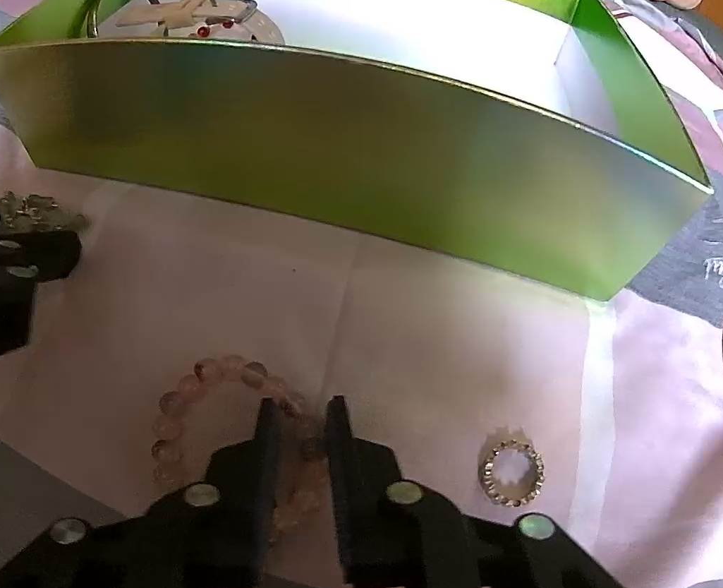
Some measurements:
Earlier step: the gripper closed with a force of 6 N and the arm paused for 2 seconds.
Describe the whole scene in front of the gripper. A black gripper reaches over a pink, white and grey cloth toward a beaded pink bracelet, with a small ring lying to the right. Behind them is an open box with a shiny green outside and a white inside. A pale item with red details is partly visible in the box, and a sparkly item sits at the left edge.
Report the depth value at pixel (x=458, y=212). 0.140 m.
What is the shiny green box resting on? A pale pink cloth
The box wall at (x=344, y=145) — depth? 0.126 m.
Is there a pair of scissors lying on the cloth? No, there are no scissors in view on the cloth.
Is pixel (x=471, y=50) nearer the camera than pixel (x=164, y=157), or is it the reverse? Pixel (x=164, y=157).
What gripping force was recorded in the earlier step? 6 N
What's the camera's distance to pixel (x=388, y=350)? 0.140 m.
